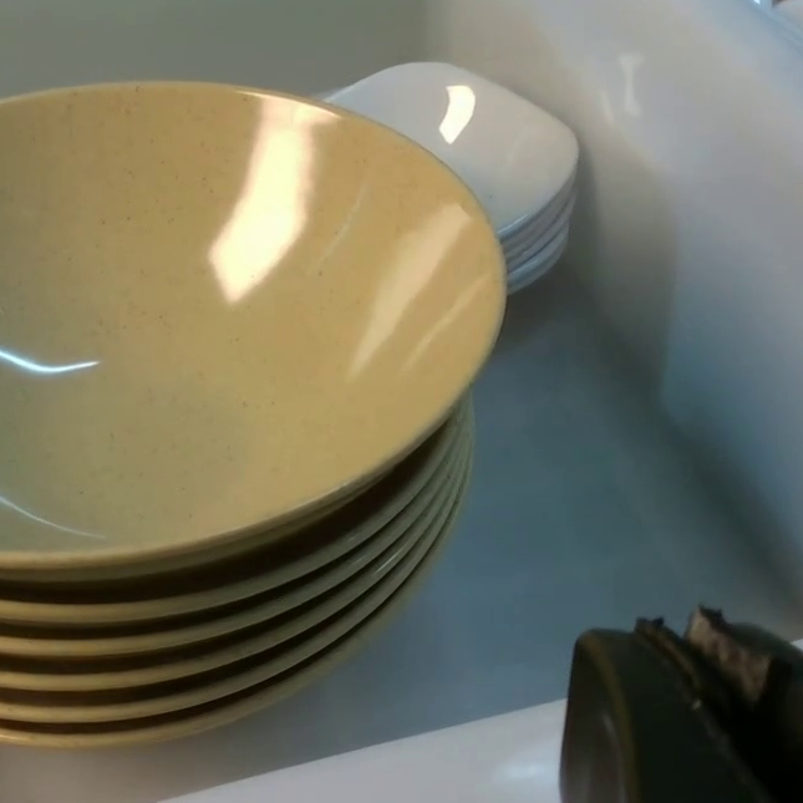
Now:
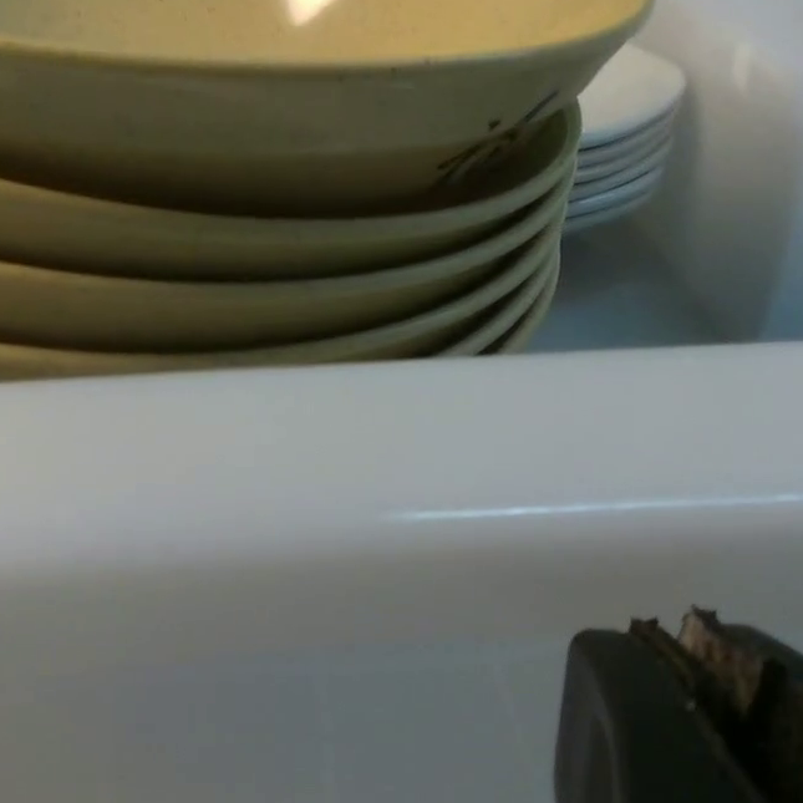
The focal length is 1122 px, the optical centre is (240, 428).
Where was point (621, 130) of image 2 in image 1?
[532, 211]
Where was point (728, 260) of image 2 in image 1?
[634, 307]
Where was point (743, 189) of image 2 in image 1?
[637, 251]
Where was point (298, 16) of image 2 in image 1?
[244, 212]
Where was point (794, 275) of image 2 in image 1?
[682, 335]
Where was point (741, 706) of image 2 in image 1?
on the gripper
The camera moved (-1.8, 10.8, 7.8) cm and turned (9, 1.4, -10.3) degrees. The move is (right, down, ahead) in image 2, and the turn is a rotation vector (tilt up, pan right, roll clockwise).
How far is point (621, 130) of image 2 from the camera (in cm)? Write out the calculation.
Match in image 1: (532, 211)
Lens distortion: small
With the camera's turn undone = (532, 211) rotated by (-9, -1.4, 10.3) degrees = (517, 442)
Disparity in y = 442 - 130 = 312 px
Pixels from centre = 442 - 428 = 14 px
Depth = (focal length · move down - pixels from centre · move ahead) / disparity = (1122 · 10.8 - 14 · 7.8) / 312 = (12117.6 - 109.2) / 312 = 12008.4 / 312 = 38.5 cm
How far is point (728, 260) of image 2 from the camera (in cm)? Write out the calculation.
Match in image 1: (634, 307)
Lens distortion: small
With the camera's turn undone = (634, 307) rotated by (-9, -1.4, 10.3) degrees = (603, 552)
Disparity in y = 552 - 260 = 292 px
Pixels from centre = 552 - 428 = 124 px
Depth = (focal length · move down - pixels from centre · move ahead) / disparity = (1122 · 10.8 - 124 · 7.8) / 292 = (12117.6 - 967.2) / 292 = 11150.4 / 292 = 38.2 cm
